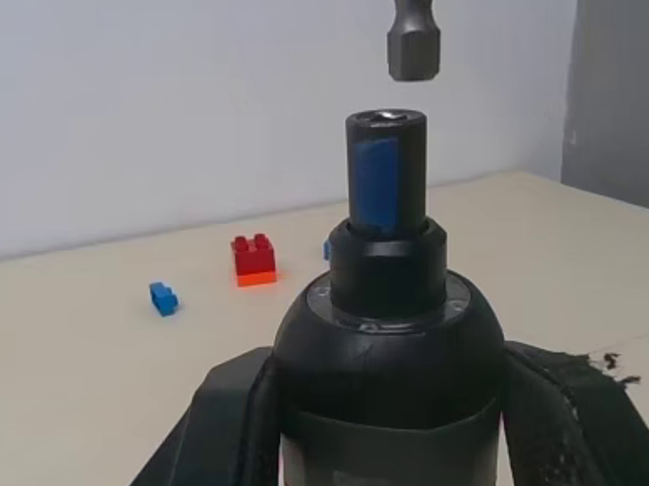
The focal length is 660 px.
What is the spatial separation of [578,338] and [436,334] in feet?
1.164

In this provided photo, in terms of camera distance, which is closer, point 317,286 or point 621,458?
point 621,458

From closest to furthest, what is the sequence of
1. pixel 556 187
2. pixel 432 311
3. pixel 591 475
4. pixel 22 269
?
pixel 591 475
pixel 432 311
pixel 22 269
pixel 556 187

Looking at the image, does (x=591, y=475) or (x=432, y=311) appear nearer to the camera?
(x=591, y=475)

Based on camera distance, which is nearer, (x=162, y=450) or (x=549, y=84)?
(x=162, y=450)

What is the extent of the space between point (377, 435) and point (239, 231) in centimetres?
57.7

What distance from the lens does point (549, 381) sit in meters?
0.078

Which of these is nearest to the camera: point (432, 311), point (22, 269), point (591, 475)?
point (591, 475)

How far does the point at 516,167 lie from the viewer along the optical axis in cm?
82.9

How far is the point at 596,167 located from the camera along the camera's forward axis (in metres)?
0.806

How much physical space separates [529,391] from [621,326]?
1.225 feet

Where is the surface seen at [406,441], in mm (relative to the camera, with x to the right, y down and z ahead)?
(11, 26, 83)

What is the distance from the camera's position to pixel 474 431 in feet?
0.282

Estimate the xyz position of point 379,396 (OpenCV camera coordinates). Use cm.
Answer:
(0.7, 2.0, 8.2)

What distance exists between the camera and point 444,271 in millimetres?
90

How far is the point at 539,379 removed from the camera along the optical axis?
0.081m

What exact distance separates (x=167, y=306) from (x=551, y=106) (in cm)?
56.6

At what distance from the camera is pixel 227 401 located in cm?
7.7

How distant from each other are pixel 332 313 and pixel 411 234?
0.049 feet

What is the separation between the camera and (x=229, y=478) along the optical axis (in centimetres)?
6.5

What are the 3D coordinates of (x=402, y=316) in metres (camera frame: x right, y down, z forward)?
(0.010, 0.010, 0.085)

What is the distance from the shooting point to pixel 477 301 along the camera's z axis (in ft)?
0.300

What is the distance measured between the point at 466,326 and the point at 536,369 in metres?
0.011
